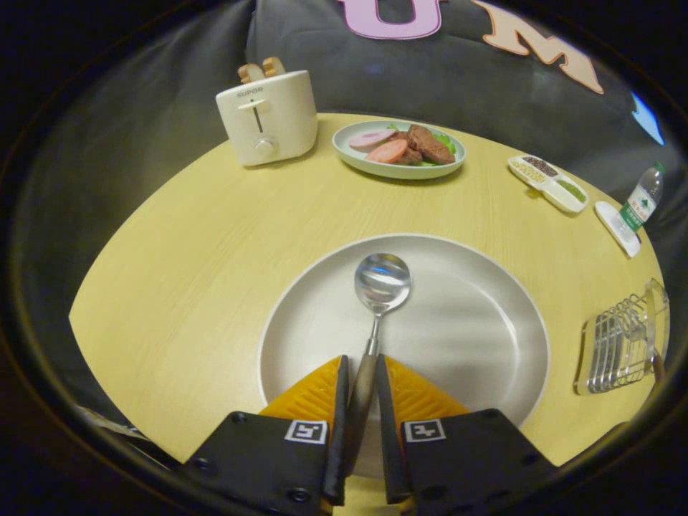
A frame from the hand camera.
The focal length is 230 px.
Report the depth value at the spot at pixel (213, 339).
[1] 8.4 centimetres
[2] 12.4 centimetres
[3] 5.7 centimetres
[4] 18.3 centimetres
4

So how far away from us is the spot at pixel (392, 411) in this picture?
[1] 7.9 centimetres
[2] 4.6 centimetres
1

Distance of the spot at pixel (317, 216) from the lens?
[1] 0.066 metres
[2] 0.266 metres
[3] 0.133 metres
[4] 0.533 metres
2

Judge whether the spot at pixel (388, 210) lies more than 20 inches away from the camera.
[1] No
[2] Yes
1

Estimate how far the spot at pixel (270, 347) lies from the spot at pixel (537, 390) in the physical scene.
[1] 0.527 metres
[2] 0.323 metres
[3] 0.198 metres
3

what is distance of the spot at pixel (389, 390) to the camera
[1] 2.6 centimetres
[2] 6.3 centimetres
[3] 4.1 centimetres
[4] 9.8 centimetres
4

